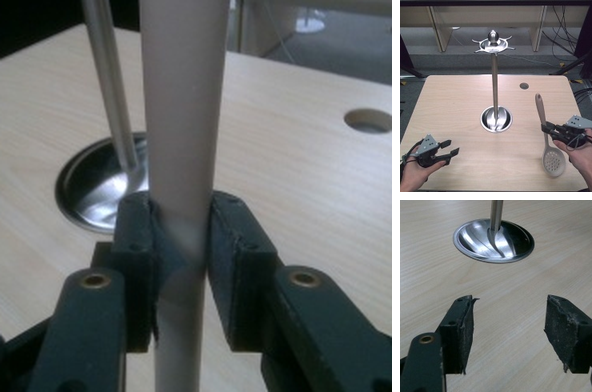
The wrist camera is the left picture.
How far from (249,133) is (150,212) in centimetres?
32.4

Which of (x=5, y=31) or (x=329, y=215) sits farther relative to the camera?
(x=5, y=31)

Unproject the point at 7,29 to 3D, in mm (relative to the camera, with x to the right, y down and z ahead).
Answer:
(-360, -320, 666)

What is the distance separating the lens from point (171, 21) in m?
0.068

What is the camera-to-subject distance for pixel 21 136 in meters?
0.410

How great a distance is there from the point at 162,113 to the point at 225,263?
3.5 centimetres

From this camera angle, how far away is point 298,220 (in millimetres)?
311

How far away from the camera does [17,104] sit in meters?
0.464

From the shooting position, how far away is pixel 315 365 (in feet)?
0.183

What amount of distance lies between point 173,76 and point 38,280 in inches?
9.64

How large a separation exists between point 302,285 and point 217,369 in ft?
0.583

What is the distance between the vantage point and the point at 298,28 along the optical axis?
6.876 ft

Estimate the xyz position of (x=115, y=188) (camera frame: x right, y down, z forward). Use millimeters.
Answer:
(-74, -7, 332)

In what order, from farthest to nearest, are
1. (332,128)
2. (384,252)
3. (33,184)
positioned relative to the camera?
(332,128)
(33,184)
(384,252)

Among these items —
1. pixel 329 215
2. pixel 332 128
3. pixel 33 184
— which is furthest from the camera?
pixel 332 128

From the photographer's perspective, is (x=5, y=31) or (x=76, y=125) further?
(x=5, y=31)

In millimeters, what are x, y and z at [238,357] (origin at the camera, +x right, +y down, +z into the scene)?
(25, 99, 232)

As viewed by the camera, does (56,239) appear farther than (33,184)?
No

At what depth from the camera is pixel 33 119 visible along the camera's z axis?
17.12 inches

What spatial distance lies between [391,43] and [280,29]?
0.554 meters

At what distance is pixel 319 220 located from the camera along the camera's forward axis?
31.1 cm

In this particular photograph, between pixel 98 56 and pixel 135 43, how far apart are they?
0.351 m

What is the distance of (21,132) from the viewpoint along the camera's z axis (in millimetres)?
417
